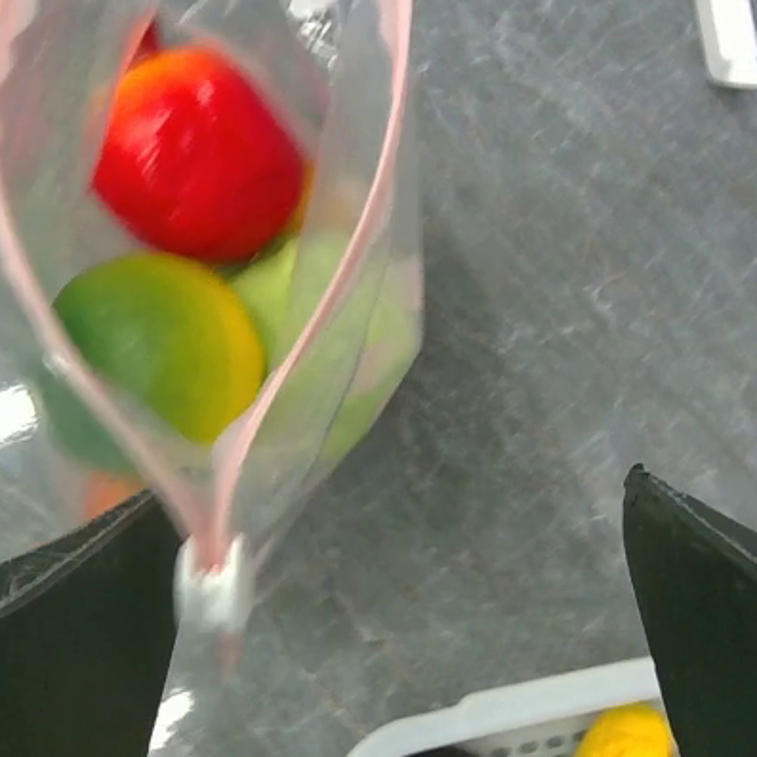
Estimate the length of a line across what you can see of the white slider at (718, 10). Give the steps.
True span ≈ 3.5 cm
Opposite edges: (698, 15), (750, 3)
Apparent span = √((750 - 698)² + (15 - 3)²) = 53 px
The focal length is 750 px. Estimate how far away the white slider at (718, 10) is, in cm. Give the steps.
Distance from the camera = focal length · true span / apparent span = 750 · 3.5 / 53 = 49.5 cm
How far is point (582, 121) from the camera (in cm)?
49.8
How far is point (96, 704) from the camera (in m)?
0.102
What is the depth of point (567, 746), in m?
0.405
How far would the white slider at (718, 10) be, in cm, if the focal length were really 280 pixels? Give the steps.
Distance from the camera = focal length · true span / apparent span = 280 · 3.5 / 53 = 18.5 cm
